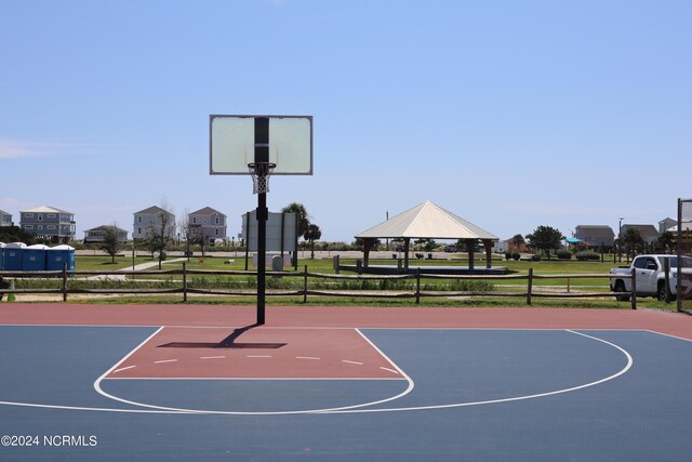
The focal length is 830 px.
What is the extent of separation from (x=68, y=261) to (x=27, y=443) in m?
43.3

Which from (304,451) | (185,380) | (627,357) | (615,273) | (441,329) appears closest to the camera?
(304,451)

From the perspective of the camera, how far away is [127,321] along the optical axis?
74.3 feet

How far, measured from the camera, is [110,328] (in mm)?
20906

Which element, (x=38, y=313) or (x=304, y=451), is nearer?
(x=304, y=451)

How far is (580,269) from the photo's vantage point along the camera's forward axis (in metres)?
72.9

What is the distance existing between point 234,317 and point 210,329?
3.24 m

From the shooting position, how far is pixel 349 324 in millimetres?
22688

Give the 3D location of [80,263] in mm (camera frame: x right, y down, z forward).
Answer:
(-22640, 2767, 70500)

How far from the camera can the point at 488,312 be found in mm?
27375

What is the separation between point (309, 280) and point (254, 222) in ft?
24.4

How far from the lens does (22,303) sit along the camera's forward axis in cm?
2795

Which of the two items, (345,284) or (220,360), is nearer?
(220,360)

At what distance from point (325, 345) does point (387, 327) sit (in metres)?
4.52

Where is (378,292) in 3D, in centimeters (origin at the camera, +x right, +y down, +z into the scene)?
(139, 260, 3491)

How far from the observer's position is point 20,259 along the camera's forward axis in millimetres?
48938

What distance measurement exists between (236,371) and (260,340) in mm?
4517

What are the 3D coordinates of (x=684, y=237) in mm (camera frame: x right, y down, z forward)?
(11912, 228, 29047)

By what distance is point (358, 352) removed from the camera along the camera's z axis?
16828mm

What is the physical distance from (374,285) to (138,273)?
10.3m

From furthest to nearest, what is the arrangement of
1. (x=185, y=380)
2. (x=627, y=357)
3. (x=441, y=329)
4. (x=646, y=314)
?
(x=646, y=314)
(x=441, y=329)
(x=627, y=357)
(x=185, y=380)

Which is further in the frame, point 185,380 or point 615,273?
point 615,273

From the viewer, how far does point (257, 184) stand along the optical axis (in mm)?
22516
